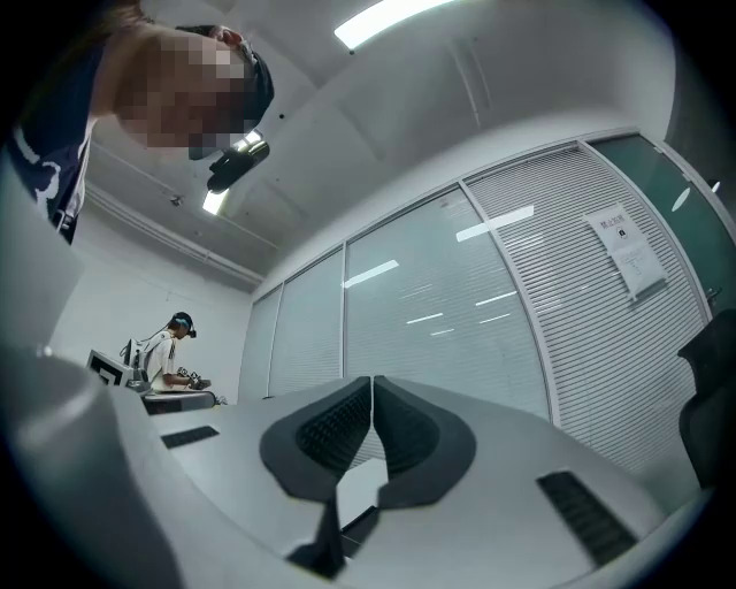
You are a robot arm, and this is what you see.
In this picture, how far from the camera is pixel (349, 307)? Reply in plain English. It's about 1.27 m away.
how far is pixel (224, 364) from the glazing near (460, 311) in real life
Reply in plain English. If something is missing from the image, reply "not visible". 3.10 m
How far is pixel (276, 372) from me, looking through this camera? Reply in plain English. It's roughly 1.57 m from the lens.
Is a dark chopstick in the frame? no
